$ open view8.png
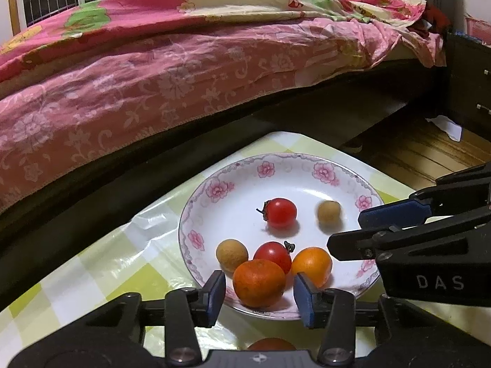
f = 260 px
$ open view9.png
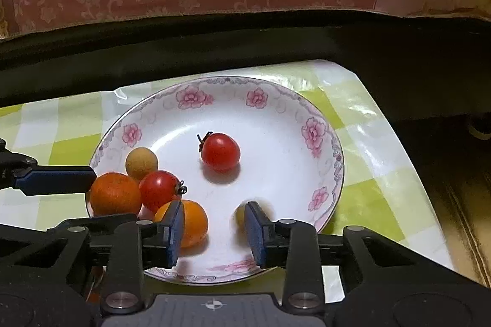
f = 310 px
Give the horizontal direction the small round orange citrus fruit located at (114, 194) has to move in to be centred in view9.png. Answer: right
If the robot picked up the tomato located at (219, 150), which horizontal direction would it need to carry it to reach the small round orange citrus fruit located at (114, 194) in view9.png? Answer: left
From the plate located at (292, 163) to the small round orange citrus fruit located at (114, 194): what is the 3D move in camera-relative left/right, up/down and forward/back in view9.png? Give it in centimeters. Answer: left by 11.9 cm, down by 1.4 cm and back by 4.7 cm
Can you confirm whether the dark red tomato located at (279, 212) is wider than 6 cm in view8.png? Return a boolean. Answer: false
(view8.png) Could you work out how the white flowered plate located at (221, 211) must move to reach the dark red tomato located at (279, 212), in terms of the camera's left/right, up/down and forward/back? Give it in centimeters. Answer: right by 5.4 cm, down by 0.2 cm and back by 2.5 cm
